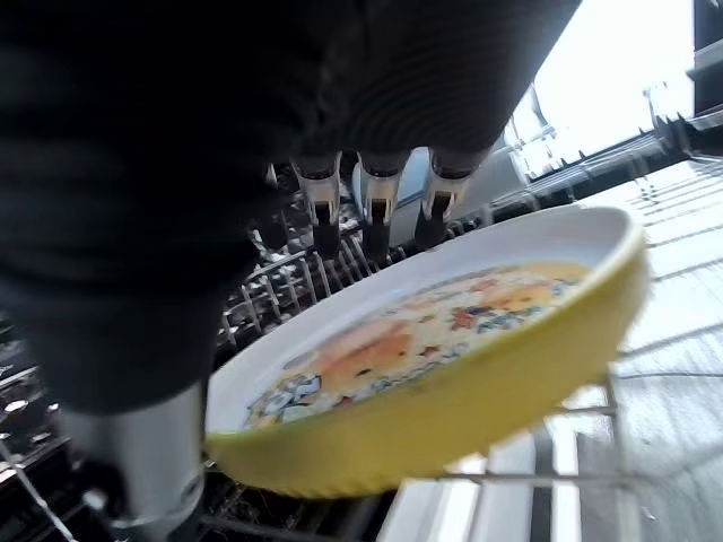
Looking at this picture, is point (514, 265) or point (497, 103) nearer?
point (497, 103)

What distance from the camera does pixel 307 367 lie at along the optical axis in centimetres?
21.4

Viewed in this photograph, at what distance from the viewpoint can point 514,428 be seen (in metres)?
0.10

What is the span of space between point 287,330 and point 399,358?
9.1 centimetres

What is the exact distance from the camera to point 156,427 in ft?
0.24

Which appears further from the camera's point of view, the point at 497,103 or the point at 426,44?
the point at 497,103

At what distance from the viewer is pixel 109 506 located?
0.07 metres

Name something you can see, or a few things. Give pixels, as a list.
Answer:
- plate (452, 374)

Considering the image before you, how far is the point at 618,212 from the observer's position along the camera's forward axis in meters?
0.17

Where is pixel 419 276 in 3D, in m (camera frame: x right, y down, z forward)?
(0.052, -0.008, 0.250)

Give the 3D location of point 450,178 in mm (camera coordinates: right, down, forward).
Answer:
(42, -44, 143)

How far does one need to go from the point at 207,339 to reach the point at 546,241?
19.7 cm

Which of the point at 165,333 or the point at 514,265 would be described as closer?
the point at 165,333

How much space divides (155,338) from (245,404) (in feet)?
0.48

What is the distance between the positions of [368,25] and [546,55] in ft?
0.16

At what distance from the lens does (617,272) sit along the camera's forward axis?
11.1cm

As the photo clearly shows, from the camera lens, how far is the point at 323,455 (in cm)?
9.5

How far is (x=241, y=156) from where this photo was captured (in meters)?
0.05
